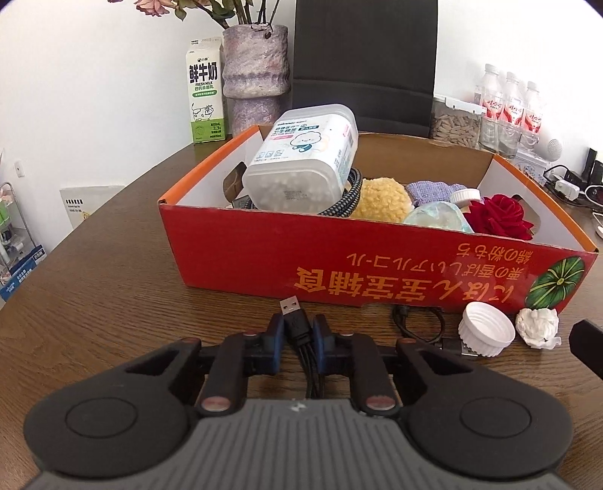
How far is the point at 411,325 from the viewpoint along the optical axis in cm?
17.0

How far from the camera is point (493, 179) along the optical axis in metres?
0.293

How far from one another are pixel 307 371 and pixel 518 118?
652 millimetres

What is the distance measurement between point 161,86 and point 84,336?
0.657m

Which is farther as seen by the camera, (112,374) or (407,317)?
(407,317)

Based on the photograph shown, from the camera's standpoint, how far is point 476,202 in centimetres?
19.5

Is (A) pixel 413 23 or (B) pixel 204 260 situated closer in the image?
(B) pixel 204 260

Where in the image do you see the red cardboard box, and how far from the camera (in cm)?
(339, 264), 16.0 cm

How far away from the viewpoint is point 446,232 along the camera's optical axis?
13.4 centimetres

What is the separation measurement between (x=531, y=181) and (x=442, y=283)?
199 millimetres

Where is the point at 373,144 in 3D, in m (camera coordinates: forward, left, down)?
(0.324, -0.092, -0.133)

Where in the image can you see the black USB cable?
(298, 328)

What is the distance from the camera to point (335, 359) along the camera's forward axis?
0.094m

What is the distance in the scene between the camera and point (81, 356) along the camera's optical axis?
0.464ft

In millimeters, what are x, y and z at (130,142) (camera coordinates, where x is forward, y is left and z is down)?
(663, 488, -318)

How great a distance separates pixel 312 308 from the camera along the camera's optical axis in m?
0.185

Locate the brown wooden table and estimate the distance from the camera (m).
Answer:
(113, 287), 0.198 m

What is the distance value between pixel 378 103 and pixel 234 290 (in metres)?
0.418

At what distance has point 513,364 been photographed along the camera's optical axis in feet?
0.451

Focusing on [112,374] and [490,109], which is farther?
[490,109]
